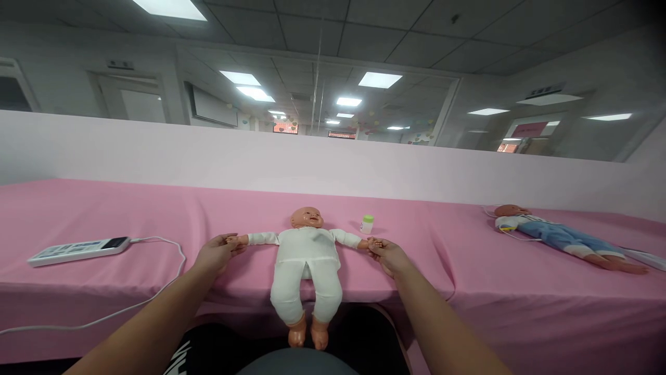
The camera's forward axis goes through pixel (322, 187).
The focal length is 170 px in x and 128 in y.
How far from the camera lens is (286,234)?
538 millimetres

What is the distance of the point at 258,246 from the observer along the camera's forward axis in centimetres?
52.1

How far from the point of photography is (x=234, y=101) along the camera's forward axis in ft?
12.614

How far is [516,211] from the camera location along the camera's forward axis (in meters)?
0.968

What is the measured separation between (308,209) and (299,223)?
0.264ft

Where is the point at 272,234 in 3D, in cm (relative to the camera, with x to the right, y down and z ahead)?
(-16.3, 20.5, 54.3)

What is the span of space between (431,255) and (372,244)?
217 millimetres

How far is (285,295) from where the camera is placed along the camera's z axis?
1.131 feet

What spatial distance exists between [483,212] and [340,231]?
112.9cm

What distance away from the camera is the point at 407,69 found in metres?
2.009

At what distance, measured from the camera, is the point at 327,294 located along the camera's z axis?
1.158 feet

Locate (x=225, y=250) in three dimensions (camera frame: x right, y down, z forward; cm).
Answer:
(-24.0, 21.0, 41.2)

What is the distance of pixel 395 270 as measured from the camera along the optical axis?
401 millimetres

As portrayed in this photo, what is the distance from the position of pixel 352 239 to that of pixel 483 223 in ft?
2.876

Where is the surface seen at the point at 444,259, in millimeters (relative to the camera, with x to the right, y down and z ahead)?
(387, 303, 526)

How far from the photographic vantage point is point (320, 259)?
15.91 inches
